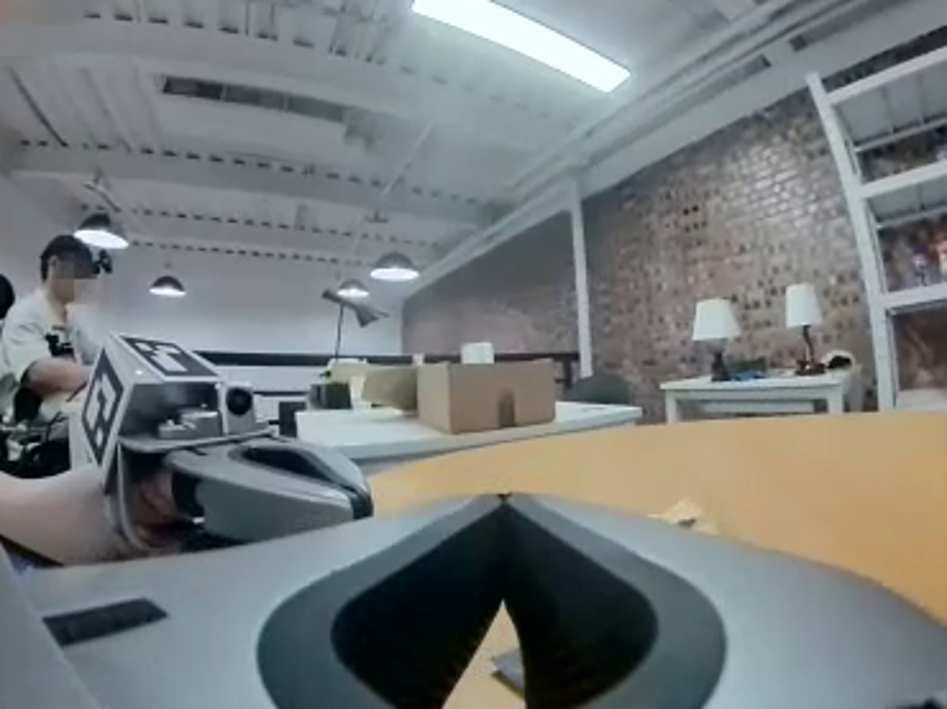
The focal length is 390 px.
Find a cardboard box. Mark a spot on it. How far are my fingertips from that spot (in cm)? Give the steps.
Where the fingertips would meet: pixel (475, 492), depth: about 10.7 cm
Cardboard box: pixel (459, 398), depth: about 70.0 cm
Forward = object depth - fingertip depth = 70.0 - 10.7 = 59.3 cm
Right of the fingertips: about -6.6 cm
Down from the fingertips: about 10.9 cm
Distance = sqrt(forward^2 + right^2 + down^2) = sqrt(59.3^2 + (-6.6)^2 + 10.9^2) = 60.7 cm
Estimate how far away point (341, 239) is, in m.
5.381
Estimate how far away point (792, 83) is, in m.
1.813
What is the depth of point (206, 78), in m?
1.933
